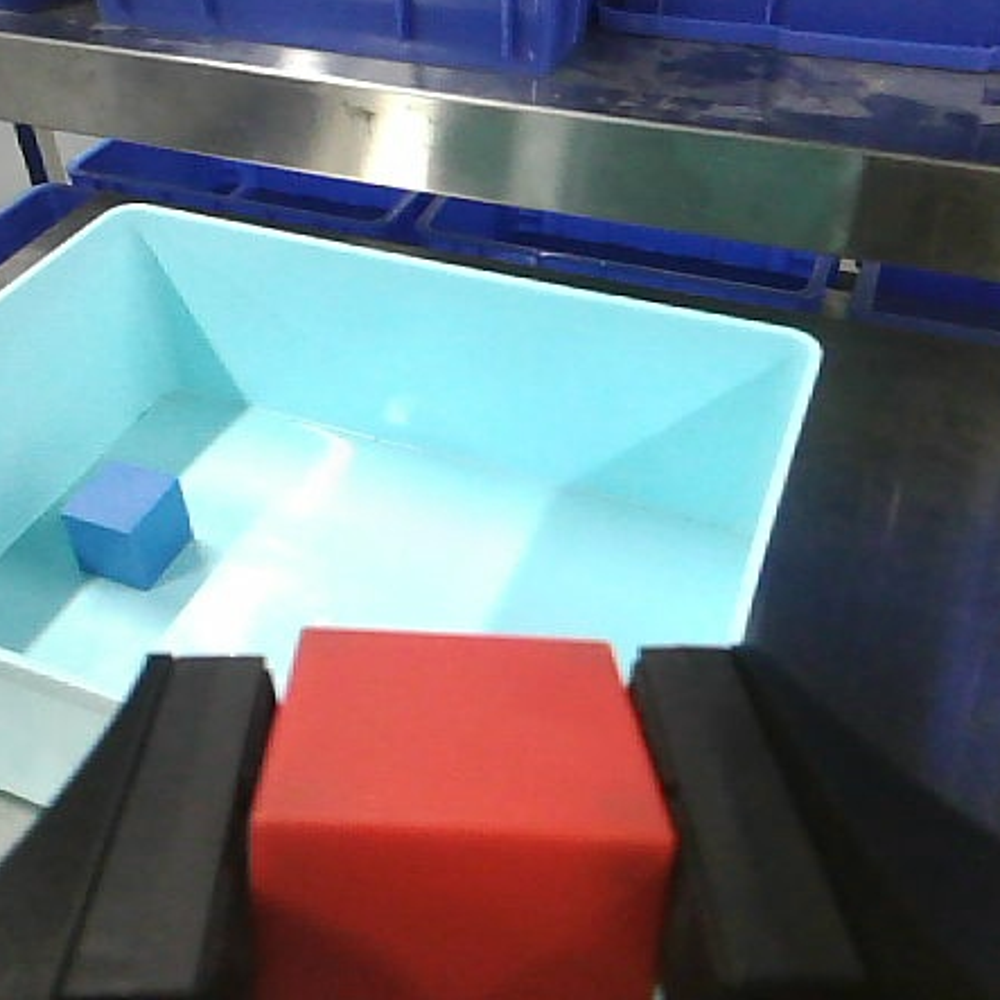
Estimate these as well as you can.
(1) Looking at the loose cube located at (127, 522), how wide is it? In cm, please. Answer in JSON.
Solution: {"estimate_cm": 5}
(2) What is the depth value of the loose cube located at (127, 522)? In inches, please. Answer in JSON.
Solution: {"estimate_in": 17}
